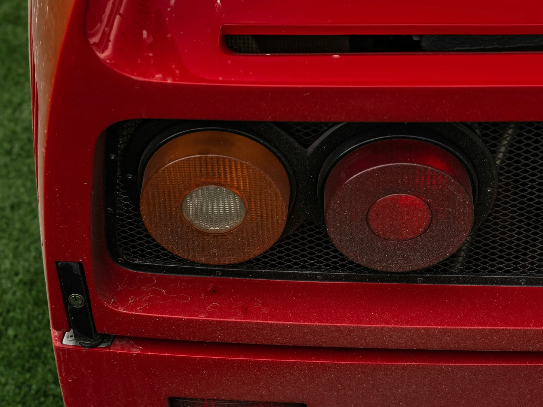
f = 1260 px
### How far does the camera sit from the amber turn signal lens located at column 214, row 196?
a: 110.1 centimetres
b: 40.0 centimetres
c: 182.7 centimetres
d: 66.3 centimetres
a: 110.1 centimetres

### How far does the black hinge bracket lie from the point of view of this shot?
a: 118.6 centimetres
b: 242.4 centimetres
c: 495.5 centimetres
a: 118.6 centimetres

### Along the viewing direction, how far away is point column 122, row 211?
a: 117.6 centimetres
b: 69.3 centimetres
a: 117.6 centimetres

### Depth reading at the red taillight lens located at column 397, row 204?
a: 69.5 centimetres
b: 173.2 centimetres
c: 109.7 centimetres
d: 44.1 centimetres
c: 109.7 centimetres

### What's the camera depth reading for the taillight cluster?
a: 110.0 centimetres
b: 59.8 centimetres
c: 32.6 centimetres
a: 110.0 centimetres

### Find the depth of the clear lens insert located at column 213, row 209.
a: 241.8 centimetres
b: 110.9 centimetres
b: 110.9 centimetres

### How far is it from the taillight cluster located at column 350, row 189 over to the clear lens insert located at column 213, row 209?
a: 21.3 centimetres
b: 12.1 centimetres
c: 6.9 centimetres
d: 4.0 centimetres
b: 12.1 centimetres

